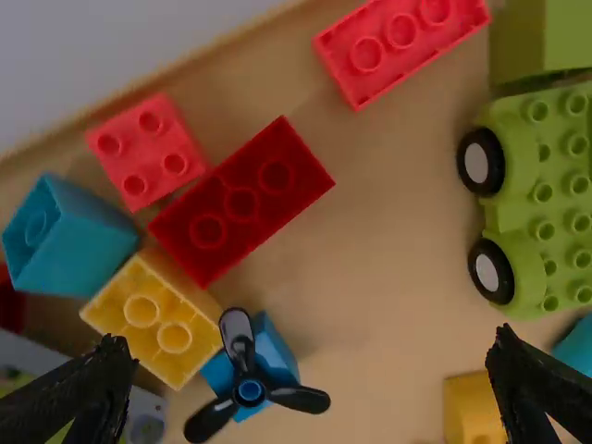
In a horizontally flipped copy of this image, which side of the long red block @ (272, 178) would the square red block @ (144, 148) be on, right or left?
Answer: right
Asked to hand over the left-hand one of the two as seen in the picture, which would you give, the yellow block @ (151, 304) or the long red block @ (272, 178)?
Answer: the yellow block
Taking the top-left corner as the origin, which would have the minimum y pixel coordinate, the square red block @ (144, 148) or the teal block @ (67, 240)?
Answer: the square red block
